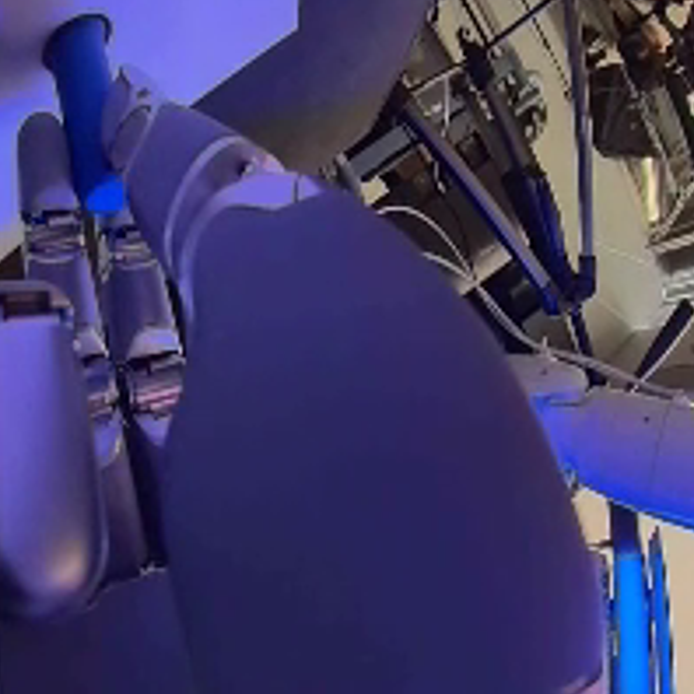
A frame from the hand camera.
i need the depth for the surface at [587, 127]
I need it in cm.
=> 61.7
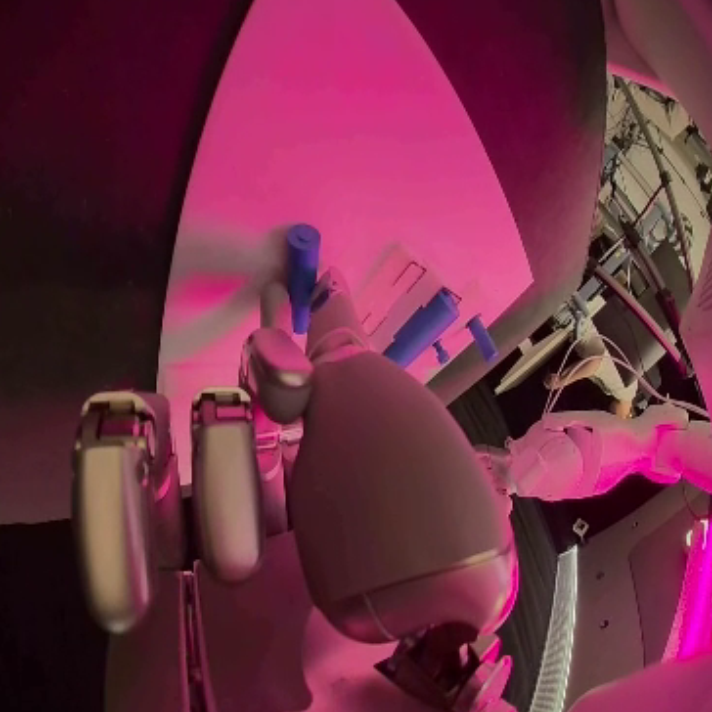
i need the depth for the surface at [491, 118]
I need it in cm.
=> 11.2
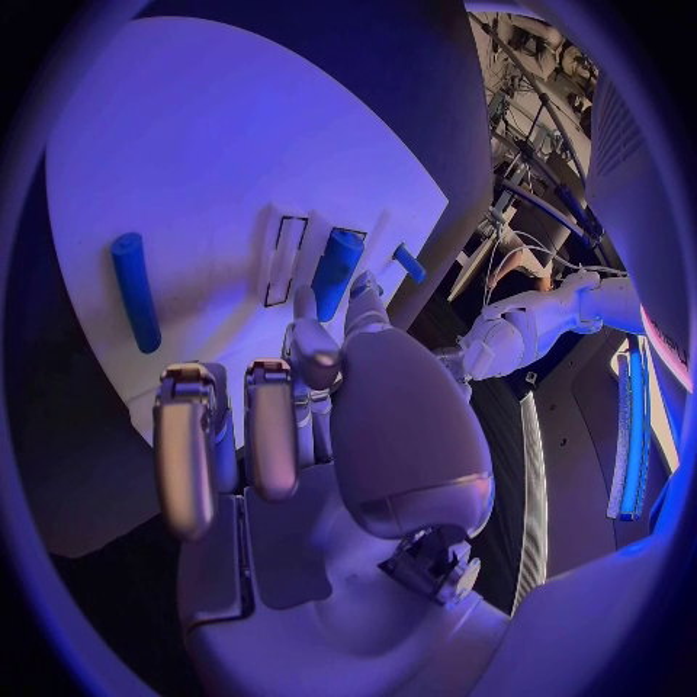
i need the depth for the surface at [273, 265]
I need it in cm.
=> 11.7
